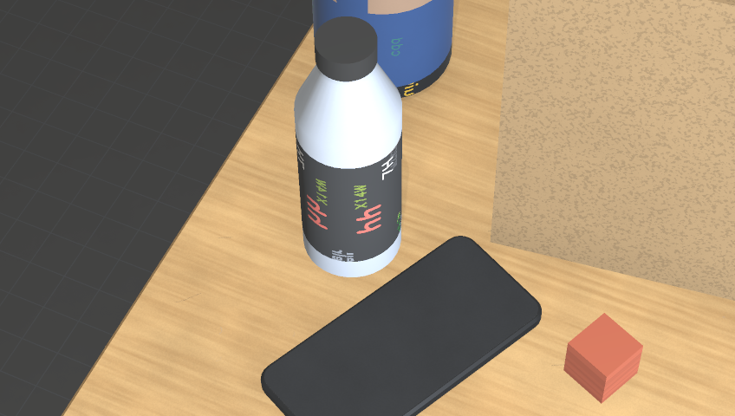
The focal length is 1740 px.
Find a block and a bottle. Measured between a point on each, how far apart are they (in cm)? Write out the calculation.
Block: pixel (602, 358), depth ≈ 87.4 cm
Bottle: pixel (349, 152), depth ≈ 84.8 cm
Offset in the image plane ≈ 16.3 cm
Depth offset = 87.4 − 84.8 = 2.6 cm
Straight-line distance = √(offset in the image plane² + depth offset²) = √(16.3² + 2.6²) = 16.5 cm
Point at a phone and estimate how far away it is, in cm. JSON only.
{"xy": [406, 339], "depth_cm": 90.4}
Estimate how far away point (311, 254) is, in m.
0.939
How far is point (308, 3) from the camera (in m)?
2.021
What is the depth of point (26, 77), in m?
1.960
